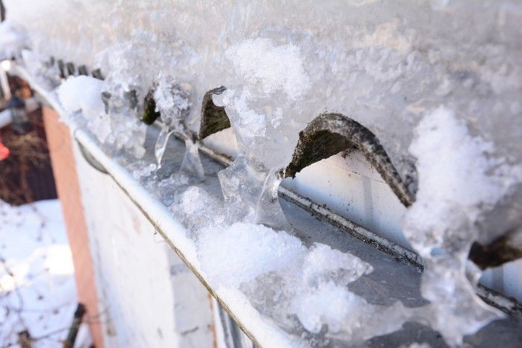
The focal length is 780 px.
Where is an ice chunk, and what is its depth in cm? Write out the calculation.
Location: (247, 252)
Edges: (198, 256), (306, 248)
Apparent size = √((306 - 198)² + (256 - 248)²) = 108 px
Actual size ≈ 7.5 cm
Distance = focal length × actual size / apparent size = 780 × 7.5 / 108 = 54.2 cm
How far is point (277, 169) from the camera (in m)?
0.575
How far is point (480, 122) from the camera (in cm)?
41.2
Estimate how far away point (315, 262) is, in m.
0.509
